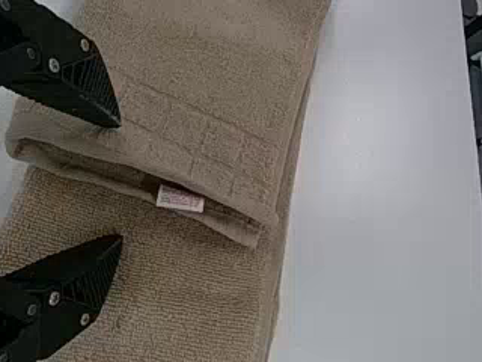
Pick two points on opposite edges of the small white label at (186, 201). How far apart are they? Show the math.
True span ~ 2.8 cm
Edges: (157, 194), (204, 206)
Span in pixels = sqrt((204 - 157)**2 + (206 - 194)**2) = 49 px
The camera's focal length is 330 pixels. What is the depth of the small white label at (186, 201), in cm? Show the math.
Distance = focal length * true span / span in pixels = 330 * 2.8 / 49 = 18.9 cm
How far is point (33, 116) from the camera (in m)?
0.177
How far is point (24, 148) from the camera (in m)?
0.175
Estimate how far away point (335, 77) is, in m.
0.300
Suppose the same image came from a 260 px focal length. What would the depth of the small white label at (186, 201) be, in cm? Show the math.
Distance = focal length * true span / span in pixels = 260 * 2.8 / 49 = 14.9 cm
